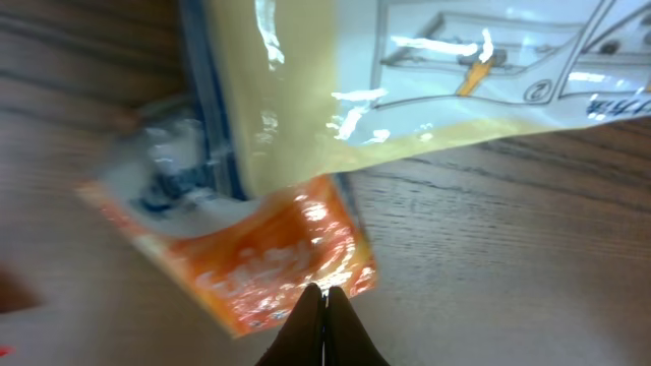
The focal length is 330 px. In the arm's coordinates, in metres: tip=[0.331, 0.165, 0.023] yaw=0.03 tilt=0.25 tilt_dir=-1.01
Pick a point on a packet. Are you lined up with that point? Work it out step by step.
Packet: pixel (362, 82)
Where the gripper would land: (317, 274)
Offset right in the picture ≈ 0.011 m
Offset up in the picture ≈ 0.059 m
Picture right, in the arm's axes = (cos(yaw), sin(yaw)) = (cos(0.03), sin(0.03)) = (1.000, 0.030)
Picture up, in the arm's axes = (-sin(yaw), cos(yaw)) = (-0.030, 1.000)
Move = offset right × picture right + offset up × picture up = 0.011 × (1.000, 0.030) + 0.059 × (-0.030, 1.000) = (0.009, 0.059) m
Goal = tip + move = (0.331, 0.165) + (0.009, 0.059) = (0.340, 0.224) m
Distance to move = √(0.009² + 0.059²) = 0.060 m
Lined up (within 0.02 m)? 0.060 ≥ 0.02, so no
